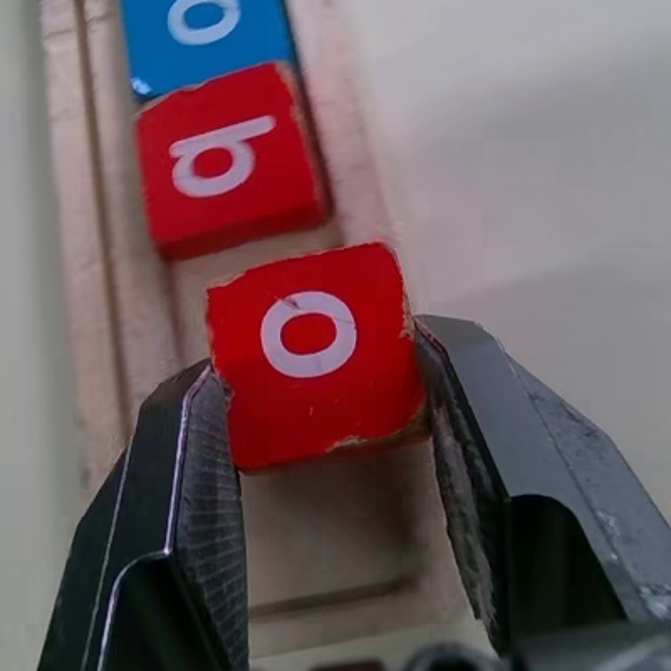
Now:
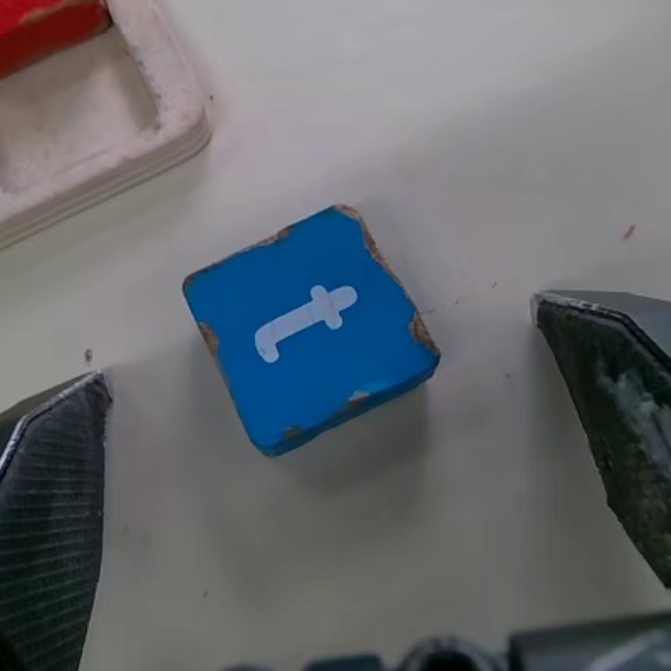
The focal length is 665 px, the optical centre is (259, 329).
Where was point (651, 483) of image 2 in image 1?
on the gripper
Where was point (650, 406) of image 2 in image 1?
on the gripper
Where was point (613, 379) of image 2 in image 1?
on the gripper
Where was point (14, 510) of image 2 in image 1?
on the gripper
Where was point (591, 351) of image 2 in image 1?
on the gripper
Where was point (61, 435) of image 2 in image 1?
on the gripper
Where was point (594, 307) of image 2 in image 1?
on the gripper
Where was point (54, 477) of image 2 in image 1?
on the gripper
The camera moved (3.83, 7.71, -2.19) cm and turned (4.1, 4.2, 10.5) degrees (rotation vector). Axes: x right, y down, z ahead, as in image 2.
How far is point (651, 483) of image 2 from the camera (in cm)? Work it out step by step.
Same point in image 1: it moves with the camera, so can't triangulate
Estimated depth ≈ 7.4 cm
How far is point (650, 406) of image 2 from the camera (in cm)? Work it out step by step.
Same point in image 1: it moves with the camera, so can't triangulate
Estimated depth ≈ 7.2 cm
